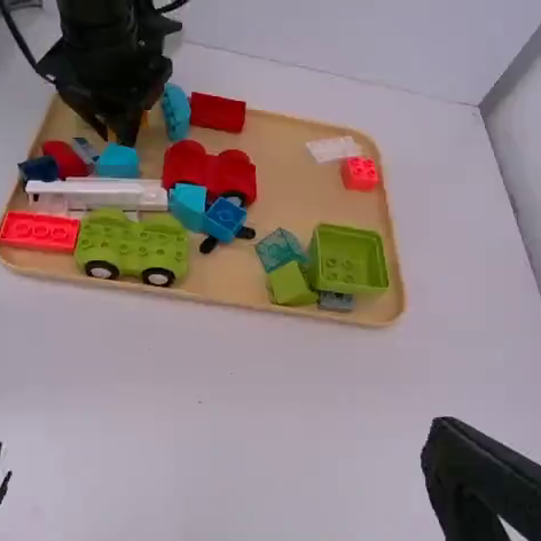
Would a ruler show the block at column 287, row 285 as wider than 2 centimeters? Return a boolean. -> True
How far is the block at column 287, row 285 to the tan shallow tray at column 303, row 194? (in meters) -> Around 0.139 meters.
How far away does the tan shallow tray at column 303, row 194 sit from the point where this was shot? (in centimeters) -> Around 48.8 centimeters.
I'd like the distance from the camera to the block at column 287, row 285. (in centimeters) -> Around 39.6 centimeters.
